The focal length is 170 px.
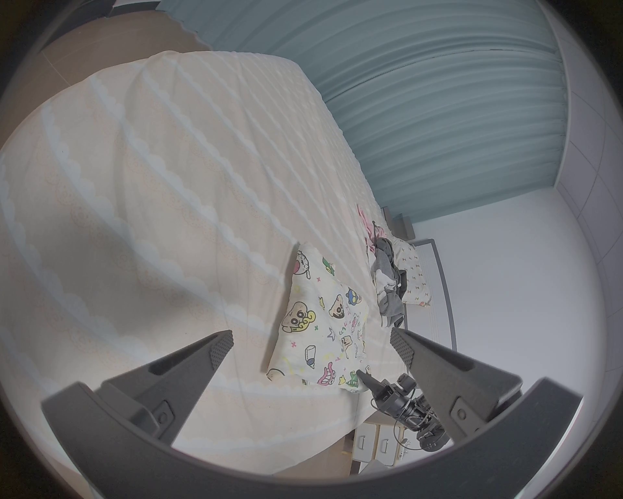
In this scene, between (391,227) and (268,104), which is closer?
(268,104)

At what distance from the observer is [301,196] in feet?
1.174

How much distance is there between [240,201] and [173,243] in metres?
0.109

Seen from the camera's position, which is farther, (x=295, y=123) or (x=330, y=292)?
(x=295, y=123)

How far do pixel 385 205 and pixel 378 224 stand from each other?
35.35 inches

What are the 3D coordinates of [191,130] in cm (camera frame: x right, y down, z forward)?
(-15.8, -15.7, 16.4)

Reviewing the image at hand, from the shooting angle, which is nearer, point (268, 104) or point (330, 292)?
point (330, 292)

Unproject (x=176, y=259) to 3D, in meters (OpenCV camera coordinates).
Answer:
(-0.129, 0.009, 0.136)

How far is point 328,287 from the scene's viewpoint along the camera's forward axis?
282 millimetres

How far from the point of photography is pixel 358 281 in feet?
1.754

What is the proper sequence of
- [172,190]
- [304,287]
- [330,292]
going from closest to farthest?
[172,190] < [304,287] < [330,292]

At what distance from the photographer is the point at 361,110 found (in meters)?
1.008

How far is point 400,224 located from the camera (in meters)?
1.915

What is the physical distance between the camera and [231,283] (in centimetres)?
18.3

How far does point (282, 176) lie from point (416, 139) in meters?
1.449

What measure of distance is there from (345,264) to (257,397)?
1.242 ft

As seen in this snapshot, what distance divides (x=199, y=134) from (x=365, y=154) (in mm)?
1477

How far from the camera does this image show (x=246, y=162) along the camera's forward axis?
241 mm

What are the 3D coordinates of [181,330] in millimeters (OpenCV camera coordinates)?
(-118, 74, 121)

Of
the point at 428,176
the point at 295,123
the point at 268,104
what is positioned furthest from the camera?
the point at 428,176

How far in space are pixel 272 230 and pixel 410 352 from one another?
0.774ft

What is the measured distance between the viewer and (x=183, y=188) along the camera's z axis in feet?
0.501

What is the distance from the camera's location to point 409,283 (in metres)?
1.350
